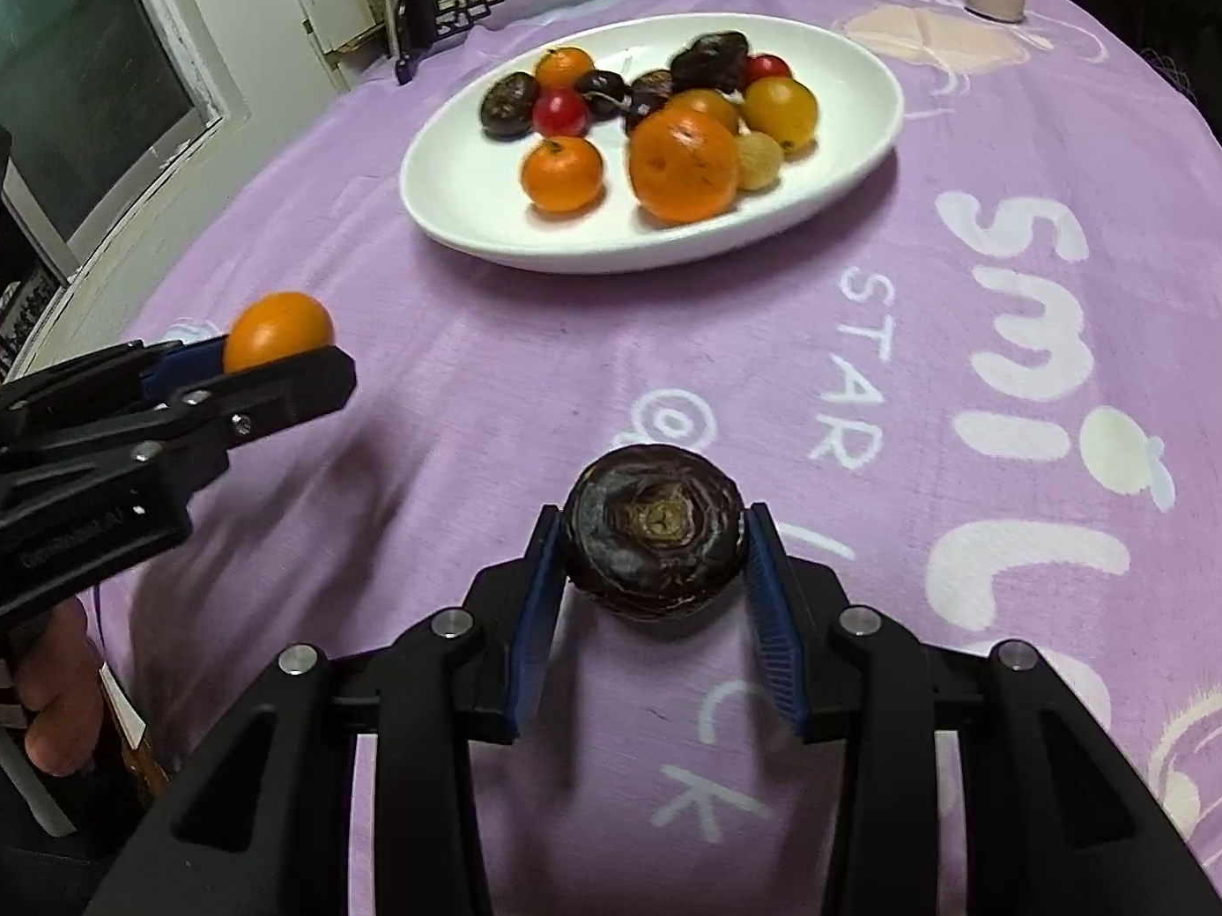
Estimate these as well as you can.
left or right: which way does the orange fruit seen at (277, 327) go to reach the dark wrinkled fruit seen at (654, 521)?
right
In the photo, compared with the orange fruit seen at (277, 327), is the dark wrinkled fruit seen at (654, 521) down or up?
down
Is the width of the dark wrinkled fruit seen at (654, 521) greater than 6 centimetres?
no
